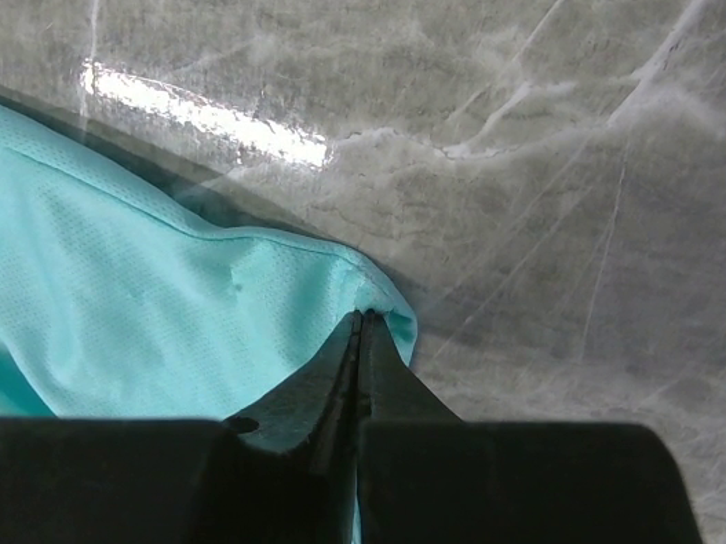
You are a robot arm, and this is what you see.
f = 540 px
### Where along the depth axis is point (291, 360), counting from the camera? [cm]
About 16.6 centimetres.

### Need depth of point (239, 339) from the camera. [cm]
I'd say 16.9 centimetres.

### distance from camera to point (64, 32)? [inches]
Around 5.5 inches.

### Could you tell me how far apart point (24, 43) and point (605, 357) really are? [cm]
The distance is about 17.7 centimetres.

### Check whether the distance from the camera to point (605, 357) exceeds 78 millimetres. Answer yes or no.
Yes

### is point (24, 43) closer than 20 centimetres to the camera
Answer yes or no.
Yes

